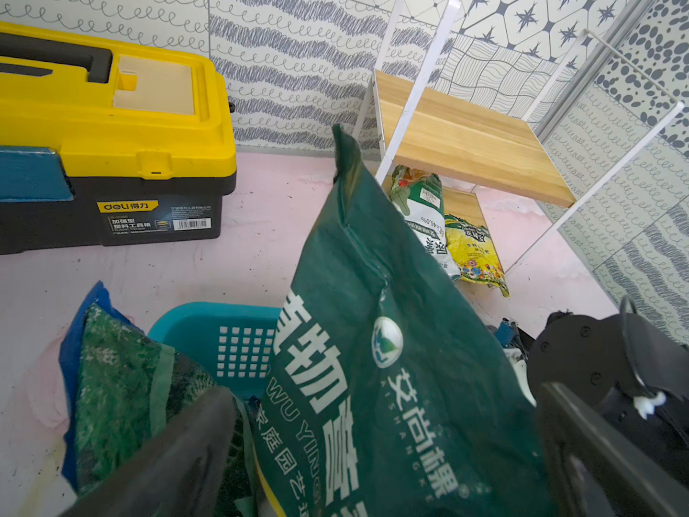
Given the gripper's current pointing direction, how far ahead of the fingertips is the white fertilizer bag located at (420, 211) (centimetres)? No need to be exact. 40 centimetres
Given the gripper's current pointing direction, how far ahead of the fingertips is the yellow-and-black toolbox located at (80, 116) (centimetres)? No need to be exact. 23 centimetres
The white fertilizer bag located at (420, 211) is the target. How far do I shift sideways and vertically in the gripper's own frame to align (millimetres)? right 57 millimetres / down 129 millimetres
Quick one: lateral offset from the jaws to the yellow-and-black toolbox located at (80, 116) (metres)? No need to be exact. left 0.27 metres
